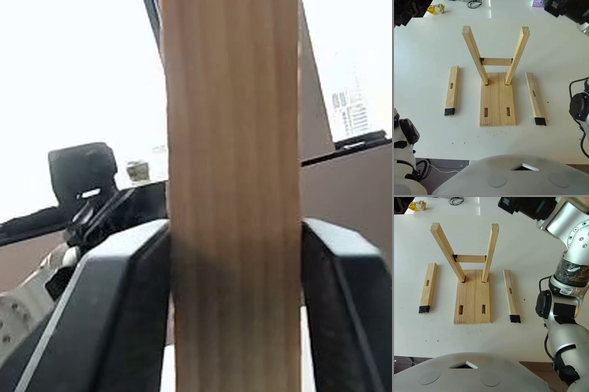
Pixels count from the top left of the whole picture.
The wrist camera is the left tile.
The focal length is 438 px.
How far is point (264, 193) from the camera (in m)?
0.096
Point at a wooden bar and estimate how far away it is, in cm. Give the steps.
Location: (228, 50)
Opposite edges: (167, 128), (298, 127)
Size in the image = √((298 − 167)² + (128 − 127)²) = 131 px
True size ≈ 2.8 cm
Depth = focal length × true size / size in the image = 438 × 2.8 / 131 = 9.4 cm
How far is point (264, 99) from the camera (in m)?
0.095
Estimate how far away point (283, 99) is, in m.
0.095
